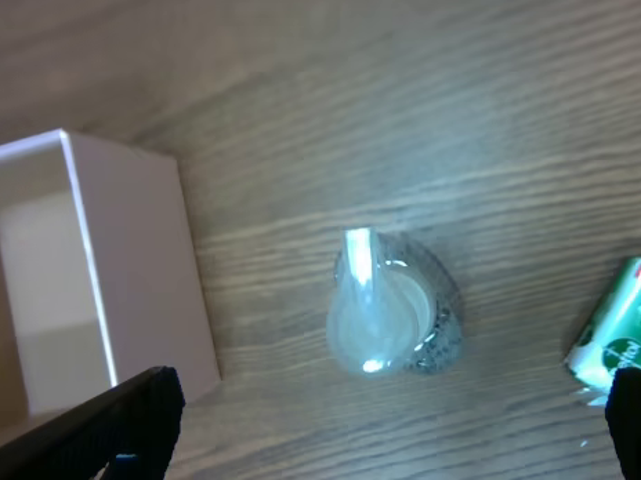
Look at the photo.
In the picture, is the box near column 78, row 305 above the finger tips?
Yes
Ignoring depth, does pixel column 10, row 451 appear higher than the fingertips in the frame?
No
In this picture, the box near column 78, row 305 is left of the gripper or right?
Left
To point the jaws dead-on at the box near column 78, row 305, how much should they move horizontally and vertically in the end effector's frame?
26.3cm left / 14.2cm down
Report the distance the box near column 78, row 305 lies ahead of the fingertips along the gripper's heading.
~24.0cm
